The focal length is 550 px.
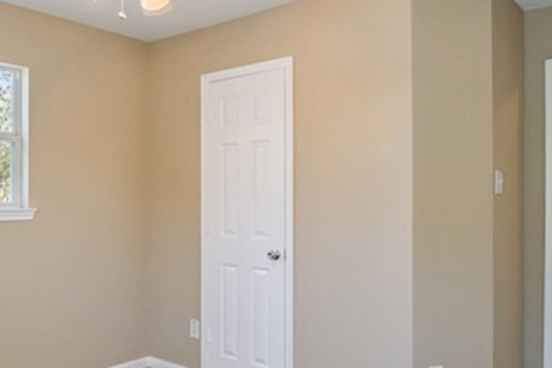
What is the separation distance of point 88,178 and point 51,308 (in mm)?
912

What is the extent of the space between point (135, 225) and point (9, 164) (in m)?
1.07

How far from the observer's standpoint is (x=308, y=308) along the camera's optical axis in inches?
129

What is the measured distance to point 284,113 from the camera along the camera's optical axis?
342 cm

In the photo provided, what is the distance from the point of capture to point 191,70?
386cm

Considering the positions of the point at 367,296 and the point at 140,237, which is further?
the point at 140,237

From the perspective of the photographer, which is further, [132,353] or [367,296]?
[132,353]

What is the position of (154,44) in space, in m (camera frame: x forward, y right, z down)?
(4.09, -0.93, -1.05)

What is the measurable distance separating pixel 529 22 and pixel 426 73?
1.14 meters

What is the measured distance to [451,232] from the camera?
3036 mm

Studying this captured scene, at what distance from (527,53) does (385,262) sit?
5.56 feet

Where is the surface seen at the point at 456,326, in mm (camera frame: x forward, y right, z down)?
(3024, 922, 754)

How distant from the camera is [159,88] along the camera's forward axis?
13.3 feet

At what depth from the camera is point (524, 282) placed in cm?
363

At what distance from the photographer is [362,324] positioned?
122 inches

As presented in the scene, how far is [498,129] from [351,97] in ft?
2.62

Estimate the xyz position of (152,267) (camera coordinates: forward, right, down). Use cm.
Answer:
(403, -94, 64)

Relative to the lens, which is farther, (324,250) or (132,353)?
(132,353)

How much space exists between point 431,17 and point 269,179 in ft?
4.10

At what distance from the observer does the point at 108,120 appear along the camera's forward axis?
379 cm

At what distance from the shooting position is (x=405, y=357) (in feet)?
9.66
